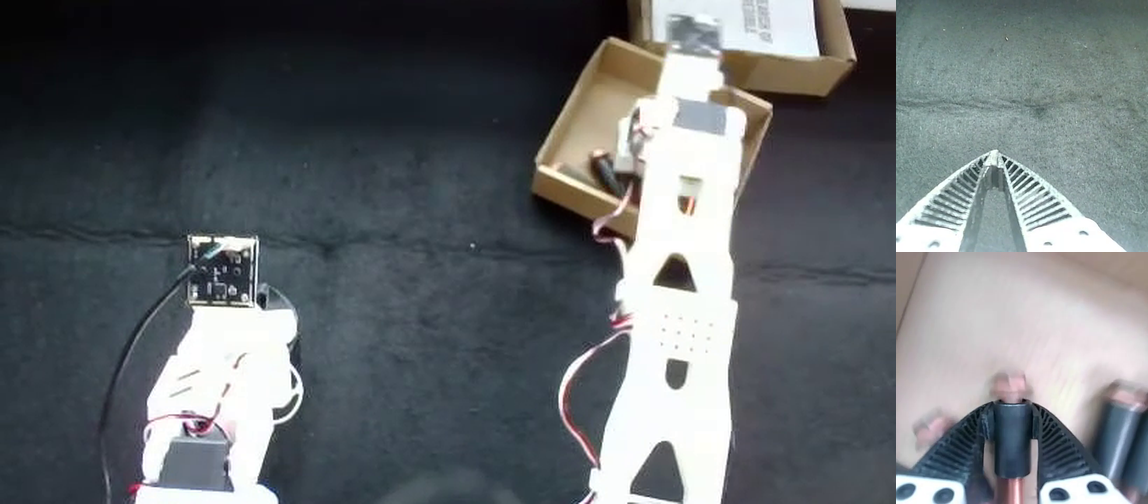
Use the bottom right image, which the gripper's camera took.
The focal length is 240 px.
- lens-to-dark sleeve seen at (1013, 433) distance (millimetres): 126
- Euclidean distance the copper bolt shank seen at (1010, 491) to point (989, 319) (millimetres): 102
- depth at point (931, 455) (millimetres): 93
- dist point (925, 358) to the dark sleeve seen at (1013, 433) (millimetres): 78
